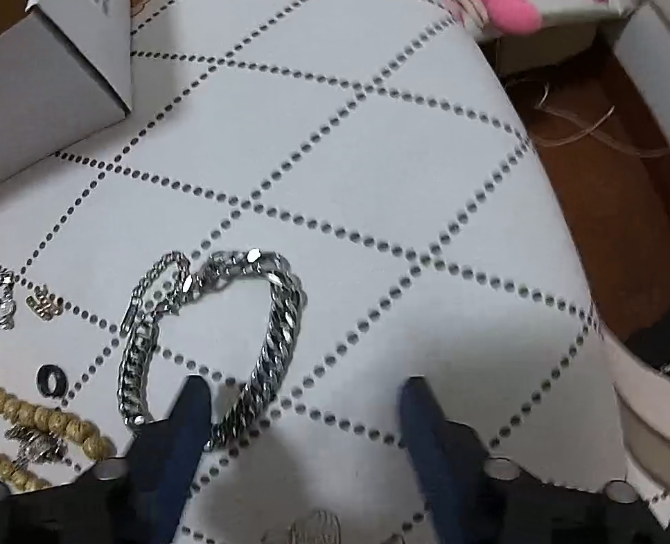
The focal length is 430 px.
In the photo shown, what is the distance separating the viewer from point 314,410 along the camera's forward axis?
5.03 inches

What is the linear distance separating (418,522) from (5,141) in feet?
0.699

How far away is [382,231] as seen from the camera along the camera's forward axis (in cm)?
13.8

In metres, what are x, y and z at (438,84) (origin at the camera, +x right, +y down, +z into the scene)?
(0.040, -0.070, 0.147)

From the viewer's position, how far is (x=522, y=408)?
0.404ft

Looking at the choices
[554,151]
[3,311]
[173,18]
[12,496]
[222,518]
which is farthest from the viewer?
[554,151]

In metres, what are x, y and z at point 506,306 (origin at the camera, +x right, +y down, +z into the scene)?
(0.055, 0.011, 0.130)

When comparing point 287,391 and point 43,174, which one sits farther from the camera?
point 43,174

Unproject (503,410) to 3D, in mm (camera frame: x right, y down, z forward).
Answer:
(54, 43, 123)

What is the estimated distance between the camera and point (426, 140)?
0.143 m

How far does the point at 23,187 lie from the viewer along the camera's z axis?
0.505 ft

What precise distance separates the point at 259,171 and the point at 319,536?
12.6 cm

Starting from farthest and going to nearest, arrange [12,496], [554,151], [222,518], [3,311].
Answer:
1. [554,151]
2. [3,311]
3. [222,518]
4. [12,496]

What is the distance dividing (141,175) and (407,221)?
3.94 inches

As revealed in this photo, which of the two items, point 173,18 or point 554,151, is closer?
point 173,18

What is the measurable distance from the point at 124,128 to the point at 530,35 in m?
0.554

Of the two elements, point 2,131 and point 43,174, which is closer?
point 2,131

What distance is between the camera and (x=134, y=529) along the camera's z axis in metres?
0.062

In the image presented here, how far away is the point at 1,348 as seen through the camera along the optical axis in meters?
0.139

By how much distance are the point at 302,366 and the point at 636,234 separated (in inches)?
26.29

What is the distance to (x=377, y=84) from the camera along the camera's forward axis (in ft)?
0.491

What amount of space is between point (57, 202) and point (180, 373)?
9.2 centimetres

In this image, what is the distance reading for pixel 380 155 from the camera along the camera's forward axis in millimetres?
144
